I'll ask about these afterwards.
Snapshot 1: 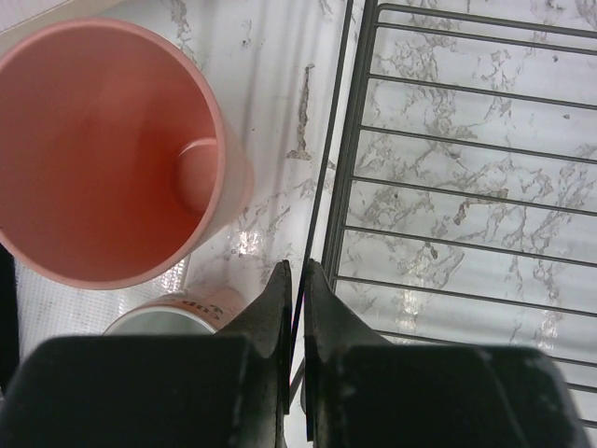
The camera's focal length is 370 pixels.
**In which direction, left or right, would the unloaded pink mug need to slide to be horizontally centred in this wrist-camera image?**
right

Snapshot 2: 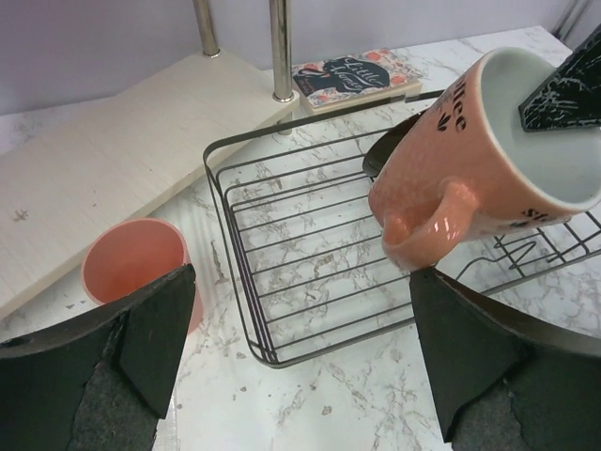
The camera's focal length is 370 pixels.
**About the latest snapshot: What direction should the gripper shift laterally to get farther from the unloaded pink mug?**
left

